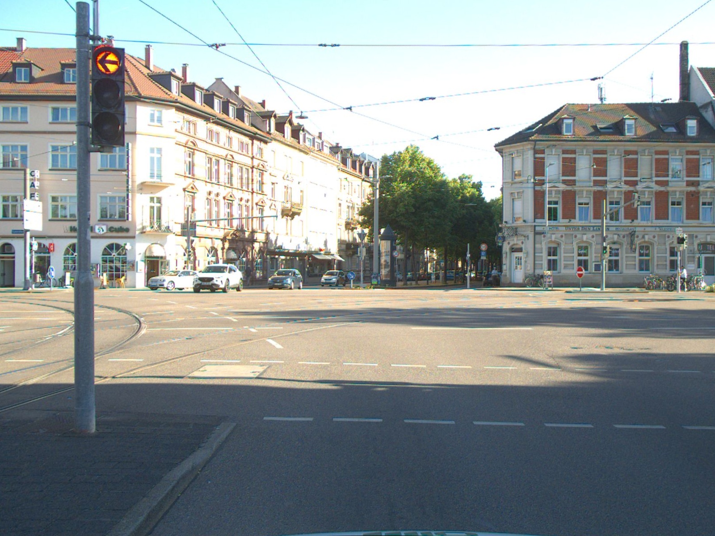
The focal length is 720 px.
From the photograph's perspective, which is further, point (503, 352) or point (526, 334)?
point (526, 334)

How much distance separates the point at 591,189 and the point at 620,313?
124ft

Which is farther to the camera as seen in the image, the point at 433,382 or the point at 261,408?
the point at 433,382

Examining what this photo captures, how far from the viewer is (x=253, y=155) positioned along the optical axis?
242 ft

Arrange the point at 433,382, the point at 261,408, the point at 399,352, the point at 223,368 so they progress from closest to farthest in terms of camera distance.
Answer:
the point at 261,408
the point at 433,382
the point at 223,368
the point at 399,352

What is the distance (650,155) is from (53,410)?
189ft

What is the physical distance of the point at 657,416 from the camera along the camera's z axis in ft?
24.4

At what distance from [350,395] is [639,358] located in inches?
239

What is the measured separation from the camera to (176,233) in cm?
5933

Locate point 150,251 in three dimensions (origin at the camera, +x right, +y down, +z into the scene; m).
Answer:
(-16.38, -1.24, 57.76)

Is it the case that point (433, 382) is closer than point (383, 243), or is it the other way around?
point (433, 382)

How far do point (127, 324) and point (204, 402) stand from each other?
10.4 metres

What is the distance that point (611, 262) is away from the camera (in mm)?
58177

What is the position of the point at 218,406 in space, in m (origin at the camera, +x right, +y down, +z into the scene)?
(-1.42, 1.35, 7.45)

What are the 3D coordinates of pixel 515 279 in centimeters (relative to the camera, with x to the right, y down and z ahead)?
(1302, 89, 5903)

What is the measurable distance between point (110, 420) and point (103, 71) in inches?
116

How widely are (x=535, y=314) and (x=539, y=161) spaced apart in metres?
38.4

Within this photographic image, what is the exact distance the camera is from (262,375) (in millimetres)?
9511

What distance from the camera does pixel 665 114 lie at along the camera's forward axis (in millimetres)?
60396

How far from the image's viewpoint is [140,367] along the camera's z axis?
33.0ft

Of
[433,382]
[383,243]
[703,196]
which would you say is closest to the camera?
[433,382]

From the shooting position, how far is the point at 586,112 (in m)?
61.1

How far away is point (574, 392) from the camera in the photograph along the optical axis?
8.65 metres
